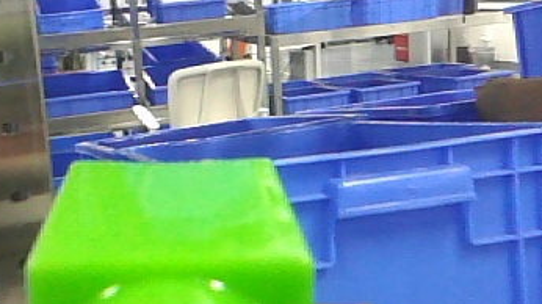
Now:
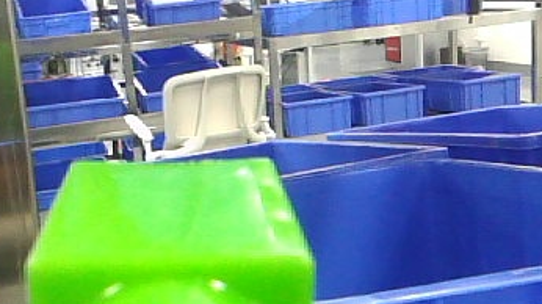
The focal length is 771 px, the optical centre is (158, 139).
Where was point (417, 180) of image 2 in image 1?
[342, 142]
